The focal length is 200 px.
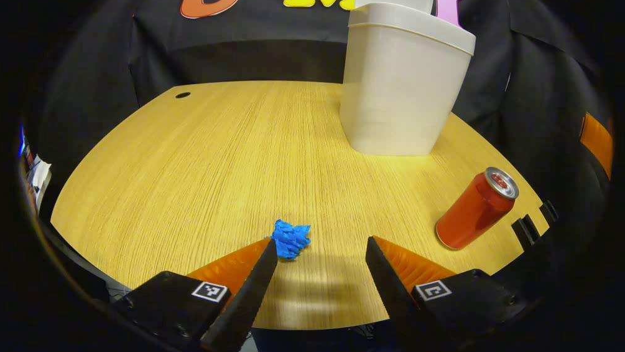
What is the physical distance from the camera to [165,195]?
21.3cm

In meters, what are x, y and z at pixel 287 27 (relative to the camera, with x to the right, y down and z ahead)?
(-0.094, -0.558, 0.482)

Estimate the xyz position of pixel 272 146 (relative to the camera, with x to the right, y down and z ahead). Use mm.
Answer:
(-66, -55, 318)

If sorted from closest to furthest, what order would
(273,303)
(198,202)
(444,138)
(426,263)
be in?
(426,263), (273,303), (198,202), (444,138)

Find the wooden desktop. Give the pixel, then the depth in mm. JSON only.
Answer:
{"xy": [189, 163], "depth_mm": 265}

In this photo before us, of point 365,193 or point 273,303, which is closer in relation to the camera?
point 273,303

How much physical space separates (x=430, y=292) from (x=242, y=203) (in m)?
0.210

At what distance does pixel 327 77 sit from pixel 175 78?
24.26 inches

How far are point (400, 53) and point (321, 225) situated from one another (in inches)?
9.92

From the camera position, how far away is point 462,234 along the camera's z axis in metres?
0.158

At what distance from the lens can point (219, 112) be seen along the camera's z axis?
0.410 metres

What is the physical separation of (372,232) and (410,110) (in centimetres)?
19.6

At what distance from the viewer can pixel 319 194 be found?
0.243 meters

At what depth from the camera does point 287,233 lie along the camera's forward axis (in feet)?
0.591

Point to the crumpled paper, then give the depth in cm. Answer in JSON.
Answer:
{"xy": [291, 238], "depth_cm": 17.7}

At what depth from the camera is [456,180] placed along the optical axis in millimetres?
275

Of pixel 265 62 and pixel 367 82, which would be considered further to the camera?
pixel 265 62

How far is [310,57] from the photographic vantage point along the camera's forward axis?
1.864 ft

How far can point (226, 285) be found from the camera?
8.5 centimetres
